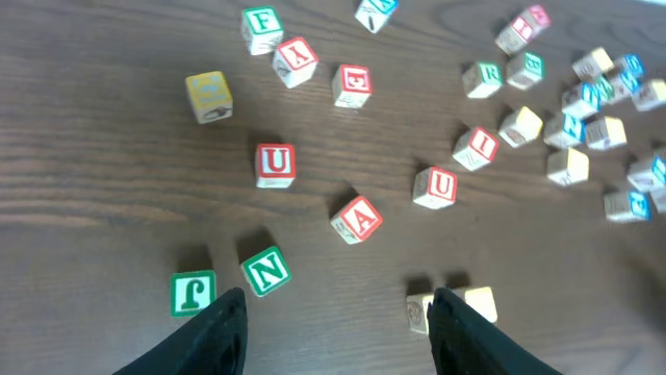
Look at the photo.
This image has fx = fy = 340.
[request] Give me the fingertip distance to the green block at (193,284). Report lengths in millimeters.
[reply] The gap is 180 mm.
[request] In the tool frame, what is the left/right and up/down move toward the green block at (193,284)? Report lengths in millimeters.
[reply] Go 101 mm to the left and 96 mm down.
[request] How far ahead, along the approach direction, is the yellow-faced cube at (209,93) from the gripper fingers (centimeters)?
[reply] About 21.7 cm, forward only.
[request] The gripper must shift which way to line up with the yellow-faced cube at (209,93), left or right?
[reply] Easy: left.
